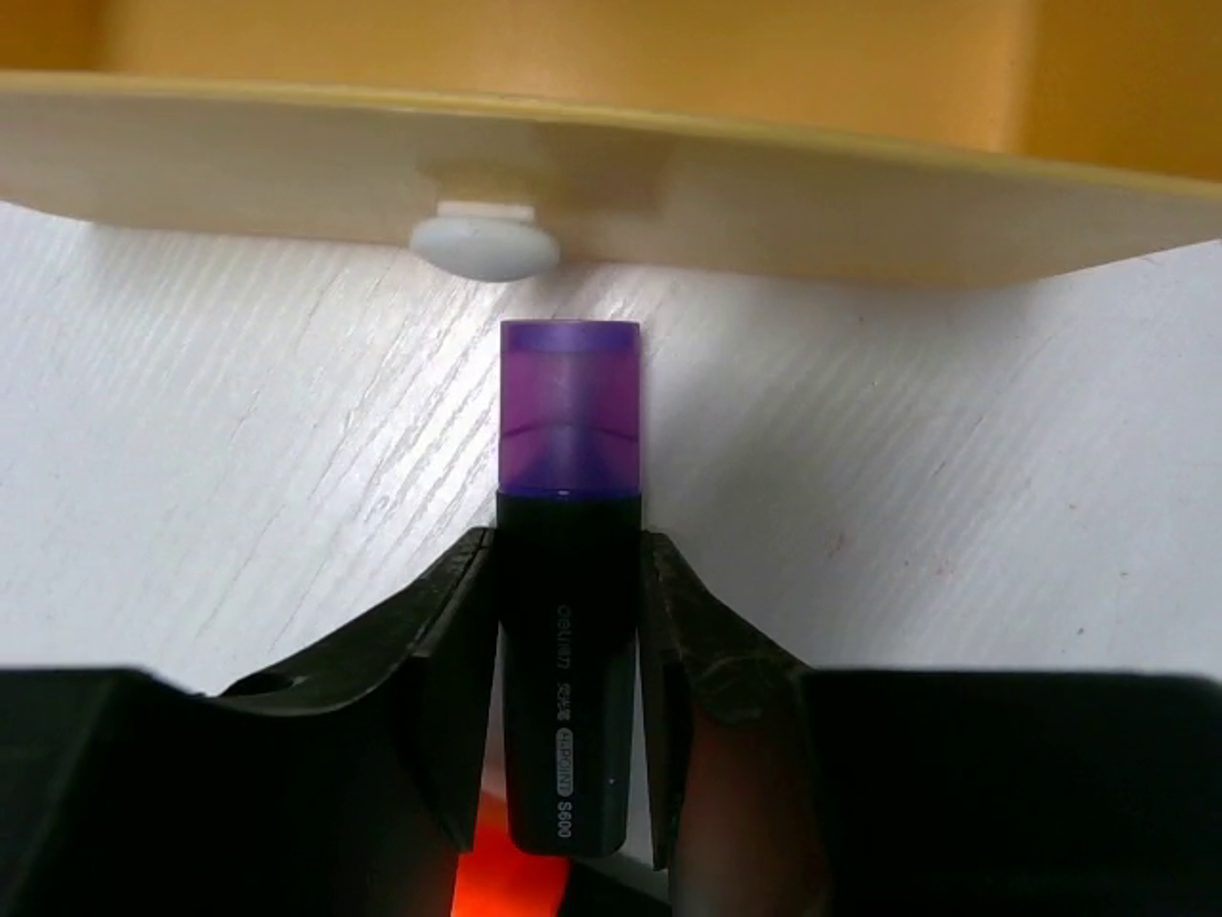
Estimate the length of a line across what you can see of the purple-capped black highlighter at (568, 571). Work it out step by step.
Actual span ~ 9.8 cm
Endpoints: (568, 321), (568, 854)
Span in the image = 854 - 321 = 533 px
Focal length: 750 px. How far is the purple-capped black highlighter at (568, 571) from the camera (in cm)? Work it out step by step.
Distance from the camera = focal length * actual span / span in the image = 750 * 9.8 / 533 = 13.8 cm
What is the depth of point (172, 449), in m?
0.15
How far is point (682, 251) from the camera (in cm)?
13.2
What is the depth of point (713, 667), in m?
0.08
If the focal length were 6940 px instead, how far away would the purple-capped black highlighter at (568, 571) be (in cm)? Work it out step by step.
Distance from the camera = focal length * actual span / span in the image = 6940 * 9.8 / 533 = 127.6 cm
